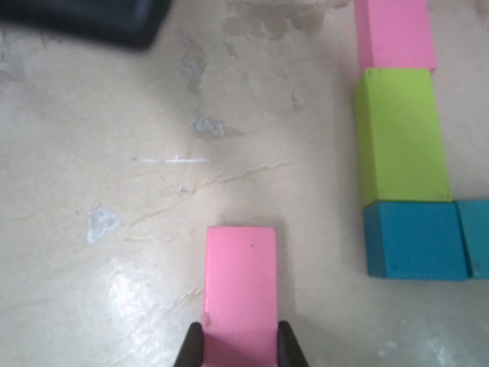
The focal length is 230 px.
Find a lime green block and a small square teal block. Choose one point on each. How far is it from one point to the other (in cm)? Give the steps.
Lime green block: pixel (401, 148), depth ≈ 10.0 cm
Small square teal block: pixel (413, 232), depth ≈ 9.1 cm
Difference in the image plane ≈ 3.3 cm
Depth difference = 10.0 − 9.1 = 0.9 cm
Straight-line distance = √(difference in the image plane² + depth difference²) = √(3.3² + 0.9²) = 3.4 cm
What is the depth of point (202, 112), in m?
0.125
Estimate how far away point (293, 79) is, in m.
0.128
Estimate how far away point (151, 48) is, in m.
0.137
